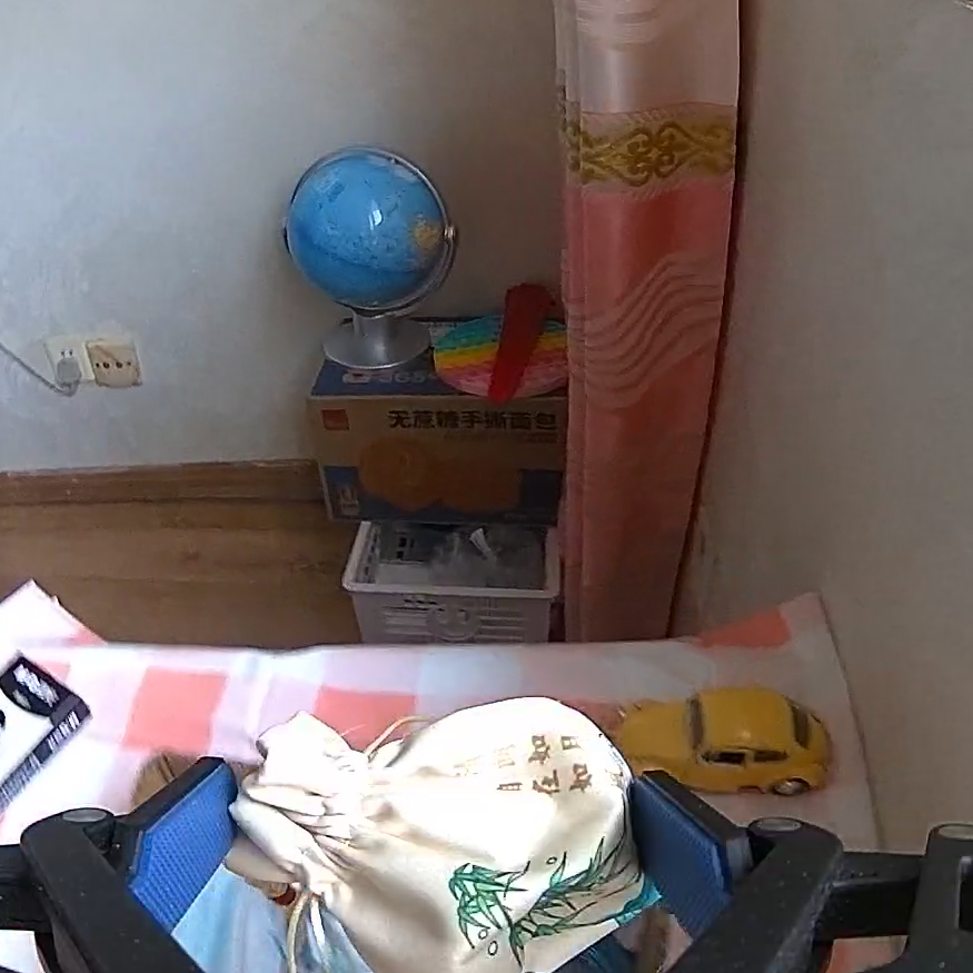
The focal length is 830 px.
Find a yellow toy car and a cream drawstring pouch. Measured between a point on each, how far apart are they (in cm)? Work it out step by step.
Yellow toy car: pixel (731, 731), depth ≈ 38.2 cm
Cream drawstring pouch: pixel (464, 859), depth ≈ 12.7 cm
Offset in the image plane ≈ 14.0 cm
Depth offset = 38.2 - 12.7 = 25.5 cm
Distance = √(offset in the image plane² + depth offset²) = √(14.0² + 25.5²) = 29.1 cm
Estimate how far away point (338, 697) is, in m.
0.46
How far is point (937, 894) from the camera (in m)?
0.07
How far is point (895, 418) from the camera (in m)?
0.38
